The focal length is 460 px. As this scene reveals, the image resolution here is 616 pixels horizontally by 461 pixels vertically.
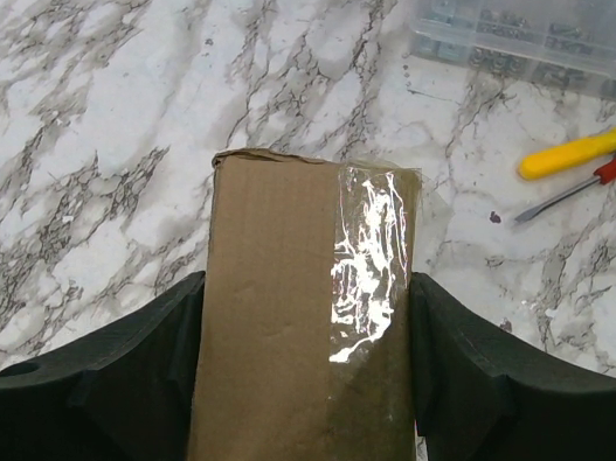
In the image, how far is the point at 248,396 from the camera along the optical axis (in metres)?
0.121

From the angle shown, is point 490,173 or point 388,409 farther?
point 490,173

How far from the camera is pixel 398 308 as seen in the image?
5.04 inches

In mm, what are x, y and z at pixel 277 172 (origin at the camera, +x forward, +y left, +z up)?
(137, 9, 17)

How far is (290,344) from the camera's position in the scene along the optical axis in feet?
0.407

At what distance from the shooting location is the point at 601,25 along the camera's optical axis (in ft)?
1.074

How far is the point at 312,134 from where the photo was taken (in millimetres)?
361

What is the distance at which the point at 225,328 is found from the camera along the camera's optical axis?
0.412 ft

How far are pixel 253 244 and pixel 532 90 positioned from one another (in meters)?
0.325

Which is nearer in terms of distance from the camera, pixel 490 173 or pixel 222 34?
pixel 490 173

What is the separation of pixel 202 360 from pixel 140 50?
350 millimetres

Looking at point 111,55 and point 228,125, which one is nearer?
point 228,125

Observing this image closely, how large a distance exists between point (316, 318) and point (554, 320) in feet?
0.823

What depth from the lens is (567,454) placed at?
2.08 inches

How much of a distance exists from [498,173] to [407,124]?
80 mm

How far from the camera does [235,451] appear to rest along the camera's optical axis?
0.390ft

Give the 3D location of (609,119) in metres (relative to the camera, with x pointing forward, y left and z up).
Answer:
(0.349, -0.240, 0.088)

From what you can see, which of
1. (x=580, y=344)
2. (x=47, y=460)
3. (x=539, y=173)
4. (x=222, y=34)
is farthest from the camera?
(x=222, y=34)

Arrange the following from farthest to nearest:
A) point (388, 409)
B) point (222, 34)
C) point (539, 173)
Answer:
point (222, 34) → point (539, 173) → point (388, 409)

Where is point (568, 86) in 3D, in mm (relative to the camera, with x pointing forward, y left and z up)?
(352, -208, 115)

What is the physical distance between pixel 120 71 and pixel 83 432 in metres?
0.381

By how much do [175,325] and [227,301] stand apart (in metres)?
0.020

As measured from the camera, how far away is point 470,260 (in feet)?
1.062
